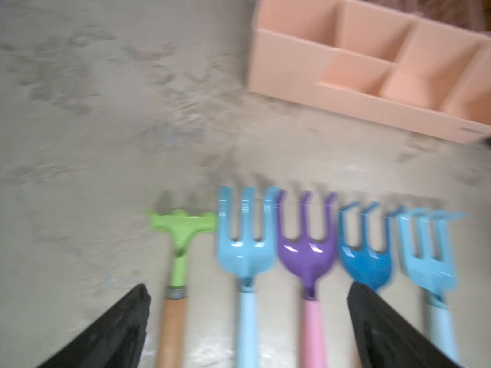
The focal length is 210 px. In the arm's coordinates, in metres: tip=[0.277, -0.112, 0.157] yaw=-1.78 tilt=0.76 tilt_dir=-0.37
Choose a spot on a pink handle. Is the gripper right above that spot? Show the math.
Pink handle: pixel (315, 357)
Where the gripper would land: (234, 265)
Offset right in the image ≈ 0.079 m
Offset up in the image ≈ -0.079 m
Image right, in the arm's axes = (cos(yaw), sin(yaw)) = (cos(-1.78), sin(-1.78)) = (-0.208, -0.978)
Image up, in the arm's axes = (-sin(yaw), cos(yaw)) = (0.978, -0.208)
Move = offset right · image right + offset up · image up = 0.079 · (-0.208, -0.978) + (-0.079) · (0.978, -0.208) = (-0.094, -0.061) m
Goal = tip + move = (0.277, -0.112) + (-0.094, -0.061) = (0.183, -0.173) m
Length of the move = √((-0.094)² + (-0.061)²) = 0.112 m
Lined up (within 0.02 m)? 0.112 ≥ 0.02, so no
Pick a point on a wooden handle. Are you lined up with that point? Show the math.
Wooden handle: pixel (174, 308)
Where the gripper would land: (234, 265)
Offset right in the image ≈ -0.056 m
Offset up in the image ≈ -0.034 m
Image right, in the arm's axes = (cos(yaw), sin(yaw)) = (cos(-1.78), sin(-1.78)) = (-0.208, -0.978)
Image up, in the arm's axes = (-sin(yaw), cos(yaw)) = (0.978, -0.208)
Move = offset right · image right + offset up · image up = -0.056 · (-0.208, -0.978) + (-0.034) · (0.978, -0.208) = (-0.022, 0.062) m
Goal = tip + move = (0.277, -0.112) + (-0.022, 0.062) = (0.255, -0.050) m
Length of the move = √((-0.022)² + 0.062²) = 0.066 m
Lined up (within 0.02 m)? 0.066 ≥ 0.02, so no
